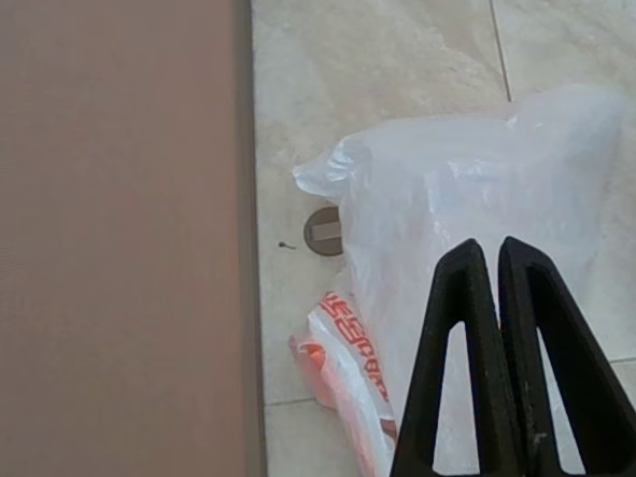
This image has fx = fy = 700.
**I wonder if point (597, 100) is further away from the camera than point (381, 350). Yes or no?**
Yes.

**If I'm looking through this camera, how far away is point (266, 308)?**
74 centimeters.

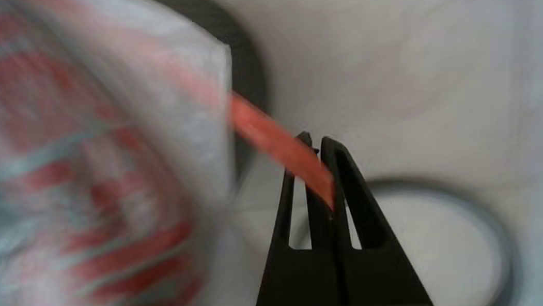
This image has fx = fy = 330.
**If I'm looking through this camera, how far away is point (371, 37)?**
28 centimeters.

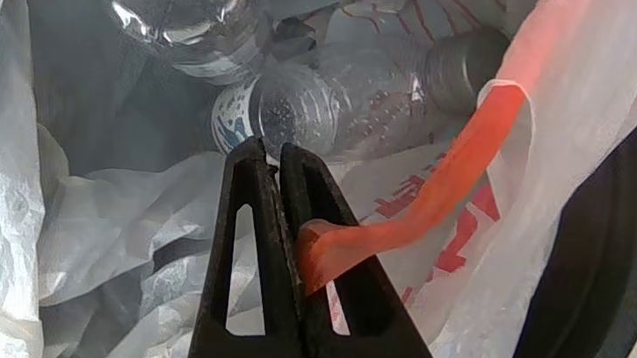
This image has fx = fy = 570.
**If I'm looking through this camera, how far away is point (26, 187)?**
17 centimeters.

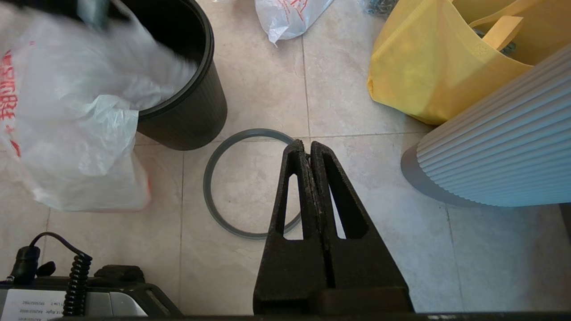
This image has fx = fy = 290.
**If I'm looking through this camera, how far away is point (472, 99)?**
48 centimeters.

